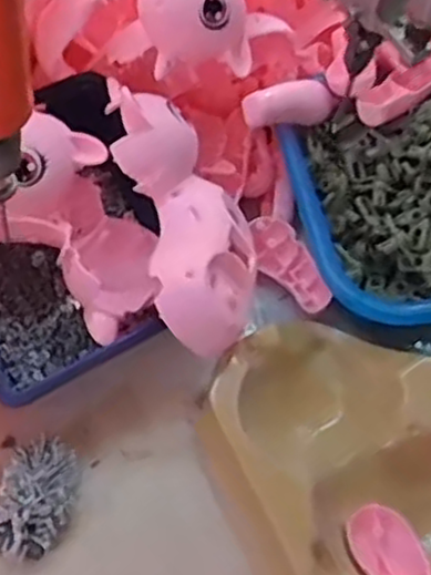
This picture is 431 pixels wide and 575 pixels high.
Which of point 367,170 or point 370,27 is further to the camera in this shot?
point 367,170

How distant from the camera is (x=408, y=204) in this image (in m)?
0.47

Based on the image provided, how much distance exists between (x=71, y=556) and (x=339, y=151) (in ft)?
0.92

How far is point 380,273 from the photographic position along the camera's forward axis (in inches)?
18.95

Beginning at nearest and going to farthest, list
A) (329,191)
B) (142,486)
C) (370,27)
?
1. (370,27)
2. (142,486)
3. (329,191)

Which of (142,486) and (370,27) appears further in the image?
(142,486)

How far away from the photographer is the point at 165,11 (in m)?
0.42

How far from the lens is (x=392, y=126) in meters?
0.49

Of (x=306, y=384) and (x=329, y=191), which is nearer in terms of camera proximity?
(x=306, y=384)

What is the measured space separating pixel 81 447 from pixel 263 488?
0.356 ft

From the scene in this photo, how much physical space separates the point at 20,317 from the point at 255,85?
224 millimetres

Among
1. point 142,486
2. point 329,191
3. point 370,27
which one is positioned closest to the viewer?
point 370,27

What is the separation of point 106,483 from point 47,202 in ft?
0.50

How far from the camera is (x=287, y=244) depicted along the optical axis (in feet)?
1.62

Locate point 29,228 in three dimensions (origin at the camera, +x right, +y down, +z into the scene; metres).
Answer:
(-0.101, -0.033, 0.426)

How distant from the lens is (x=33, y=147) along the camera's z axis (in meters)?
0.41

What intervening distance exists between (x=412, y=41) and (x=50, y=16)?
0.20 metres

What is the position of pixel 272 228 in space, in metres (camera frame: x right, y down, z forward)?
(0.035, -0.038, 0.500)

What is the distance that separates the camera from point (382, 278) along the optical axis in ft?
1.57

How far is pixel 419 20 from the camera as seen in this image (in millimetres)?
314

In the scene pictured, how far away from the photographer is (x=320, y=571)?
368mm

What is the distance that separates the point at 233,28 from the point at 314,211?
115 millimetres

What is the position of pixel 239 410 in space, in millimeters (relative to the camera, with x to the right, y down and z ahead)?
(11, 58, 393)
